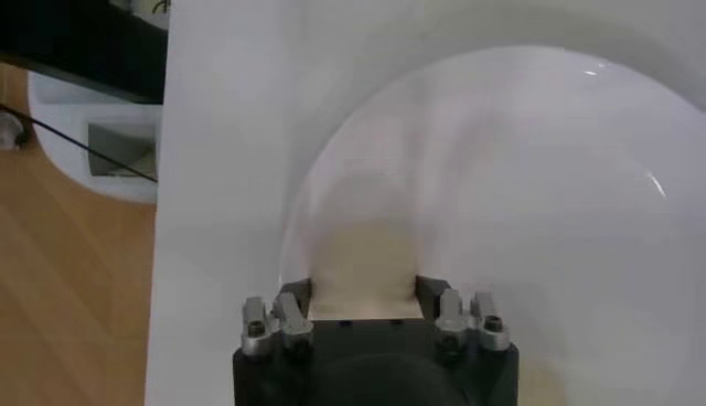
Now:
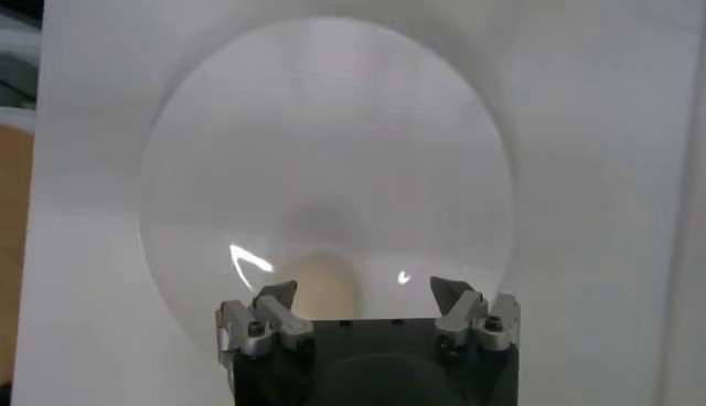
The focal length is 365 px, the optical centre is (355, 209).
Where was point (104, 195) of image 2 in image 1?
[232, 281]
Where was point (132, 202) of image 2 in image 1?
[265, 287]
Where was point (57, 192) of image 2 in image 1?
[181, 280]
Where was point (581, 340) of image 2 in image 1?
out of view
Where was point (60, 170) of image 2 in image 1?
[183, 254]
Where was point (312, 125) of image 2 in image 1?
[480, 179]
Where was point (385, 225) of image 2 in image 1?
[585, 300]
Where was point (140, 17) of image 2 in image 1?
[266, 74]
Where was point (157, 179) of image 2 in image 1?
[299, 261]
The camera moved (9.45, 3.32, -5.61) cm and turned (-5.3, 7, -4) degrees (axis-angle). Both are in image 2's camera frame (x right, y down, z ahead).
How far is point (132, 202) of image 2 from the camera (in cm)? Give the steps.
In image 1: (265, 287)
Lens distortion: small
Corrected for the turn = (265, 287) rotated by (5.3, -7, 4) degrees = (213, 246)
Disparity in x = 213 − 132 = 81 px
Pixels from centre = 213 − 355 = -142 px
Depth = (focal length × move right − pixels from centre × move ahead) ÷ disparity = (365 × 9.45 − (-142) × (-5.61)) ÷ 81 = (3449.25 − 796.62) ÷ 81 = 2652.63 ÷ 81 = 32.7 cm
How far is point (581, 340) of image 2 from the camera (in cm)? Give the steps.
In image 1: out of view, so can't triangulate
Depth by eye ≈ 33.8 cm
